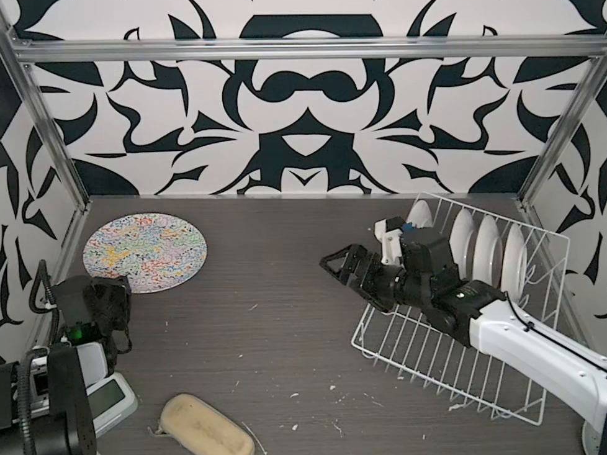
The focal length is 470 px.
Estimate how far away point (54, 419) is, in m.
0.47
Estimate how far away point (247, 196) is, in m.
1.28
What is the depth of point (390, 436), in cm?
85.4
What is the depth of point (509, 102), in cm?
108.4
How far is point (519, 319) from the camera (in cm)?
56.5
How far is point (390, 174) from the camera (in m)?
1.24
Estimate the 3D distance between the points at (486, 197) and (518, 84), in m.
0.33
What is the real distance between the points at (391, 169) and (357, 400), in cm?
61.8
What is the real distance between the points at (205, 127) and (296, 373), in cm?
61.3
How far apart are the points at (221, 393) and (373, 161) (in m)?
0.69
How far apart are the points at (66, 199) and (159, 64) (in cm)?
48.0
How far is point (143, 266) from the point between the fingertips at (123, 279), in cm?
5.3
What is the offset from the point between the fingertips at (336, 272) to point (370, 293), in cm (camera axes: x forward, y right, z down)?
-9.2, 4.3, 2.7
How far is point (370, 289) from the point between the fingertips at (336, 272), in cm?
10.6
